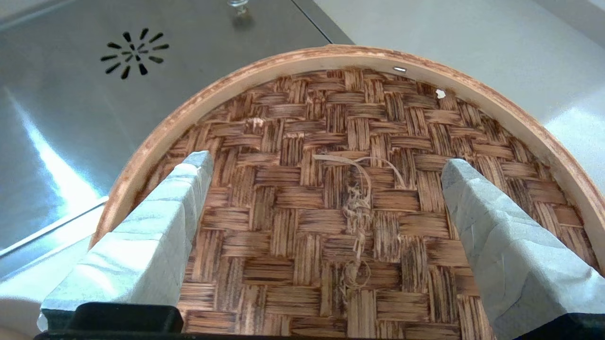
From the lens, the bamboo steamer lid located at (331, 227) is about 15.2 centimeters away.
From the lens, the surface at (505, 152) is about 17.0 centimeters away.
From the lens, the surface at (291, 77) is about 20.5 centimeters away.
